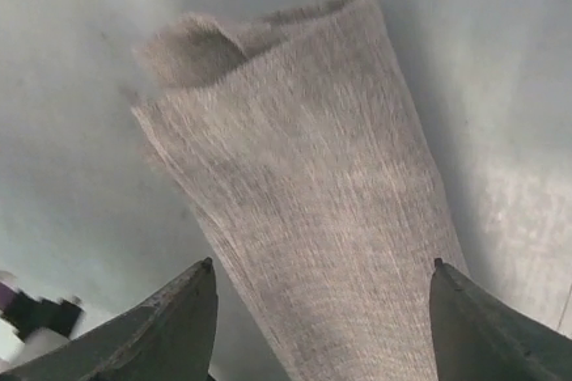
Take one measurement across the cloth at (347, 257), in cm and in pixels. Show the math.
Real size ≈ 7.4 cm
Edges: (242, 296), (450, 221)
Size in pixels = √((450 − 242)² + (296 − 221)²) = 221 px
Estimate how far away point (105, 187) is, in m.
0.252
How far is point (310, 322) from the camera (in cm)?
19.5
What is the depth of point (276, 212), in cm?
17.6
